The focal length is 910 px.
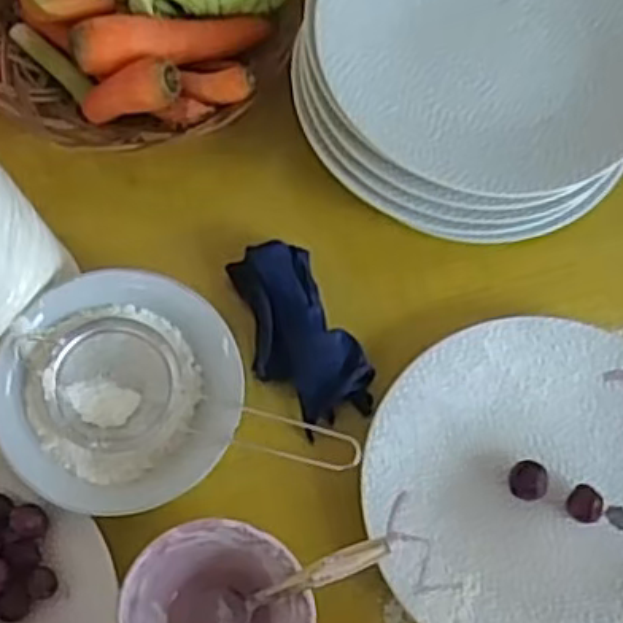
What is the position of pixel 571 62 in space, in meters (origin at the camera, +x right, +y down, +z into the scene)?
(0.149, -0.142, 0.552)

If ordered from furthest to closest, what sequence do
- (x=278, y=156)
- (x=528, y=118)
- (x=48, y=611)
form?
(x=278, y=156), (x=528, y=118), (x=48, y=611)

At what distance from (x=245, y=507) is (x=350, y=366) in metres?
0.10

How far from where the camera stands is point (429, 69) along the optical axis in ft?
1.79

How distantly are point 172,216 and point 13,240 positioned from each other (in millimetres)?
114

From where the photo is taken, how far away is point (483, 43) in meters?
0.56

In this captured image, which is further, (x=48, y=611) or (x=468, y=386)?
(x=468, y=386)

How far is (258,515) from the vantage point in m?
0.51

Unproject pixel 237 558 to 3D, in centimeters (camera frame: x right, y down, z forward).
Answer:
(-4.0, 13.3, 48.3)

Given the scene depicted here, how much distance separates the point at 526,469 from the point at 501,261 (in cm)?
14.0

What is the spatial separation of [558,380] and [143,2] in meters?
0.34

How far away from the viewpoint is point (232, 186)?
0.60 metres

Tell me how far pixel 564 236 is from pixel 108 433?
313 mm

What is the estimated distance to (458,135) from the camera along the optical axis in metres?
0.53

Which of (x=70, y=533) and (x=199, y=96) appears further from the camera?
(x=199, y=96)

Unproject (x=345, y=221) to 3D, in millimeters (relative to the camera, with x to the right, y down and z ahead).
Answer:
(21, -57, 602)

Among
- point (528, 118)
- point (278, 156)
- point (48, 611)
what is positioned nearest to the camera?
point (48, 611)

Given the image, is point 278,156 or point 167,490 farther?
point 278,156

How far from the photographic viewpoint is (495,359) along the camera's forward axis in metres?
0.55

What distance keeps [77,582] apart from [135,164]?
10.61 inches

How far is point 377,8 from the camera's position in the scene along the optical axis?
21.63 inches

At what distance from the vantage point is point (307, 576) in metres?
0.46

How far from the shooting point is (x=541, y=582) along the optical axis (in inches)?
20.18
